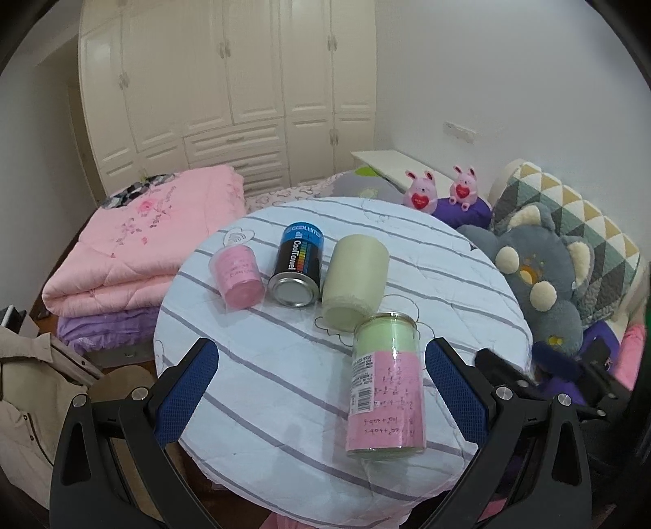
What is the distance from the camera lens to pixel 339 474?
16.7 cm

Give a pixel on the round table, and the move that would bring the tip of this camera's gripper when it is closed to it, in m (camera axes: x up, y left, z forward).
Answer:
(285, 407), offset (-0.104, 0.034, 0.090)

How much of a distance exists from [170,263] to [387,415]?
76.2 centimetres

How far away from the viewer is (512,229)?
0.68m

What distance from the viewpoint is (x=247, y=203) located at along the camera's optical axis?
4.866 feet

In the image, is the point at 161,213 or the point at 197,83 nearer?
the point at 161,213

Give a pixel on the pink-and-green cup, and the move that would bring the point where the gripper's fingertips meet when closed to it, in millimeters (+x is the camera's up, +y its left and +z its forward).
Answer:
(385, 387), offset (-58, -51, 46)

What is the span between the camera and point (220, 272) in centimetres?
30.5

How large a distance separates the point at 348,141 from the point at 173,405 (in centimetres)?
219.0

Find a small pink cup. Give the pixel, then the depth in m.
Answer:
(239, 277), 0.298 m

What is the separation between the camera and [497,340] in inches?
10.24

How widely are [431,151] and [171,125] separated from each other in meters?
1.82

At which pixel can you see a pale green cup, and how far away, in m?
(355, 283), 0.272 m

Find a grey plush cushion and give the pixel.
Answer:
[537, 281]

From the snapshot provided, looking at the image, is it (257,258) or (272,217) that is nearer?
(257,258)

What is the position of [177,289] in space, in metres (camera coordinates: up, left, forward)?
(-0.034, 0.226, 0.351)

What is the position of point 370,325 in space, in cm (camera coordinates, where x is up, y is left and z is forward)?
(-5.4, -4.8, 23.2)

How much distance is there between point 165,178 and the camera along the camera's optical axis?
114.6 centimetres

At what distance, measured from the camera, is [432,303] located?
0.32 m

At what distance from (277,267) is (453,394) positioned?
0.26 meters

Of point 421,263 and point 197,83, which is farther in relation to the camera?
point 197,83

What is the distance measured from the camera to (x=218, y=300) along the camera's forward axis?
333 millimetres
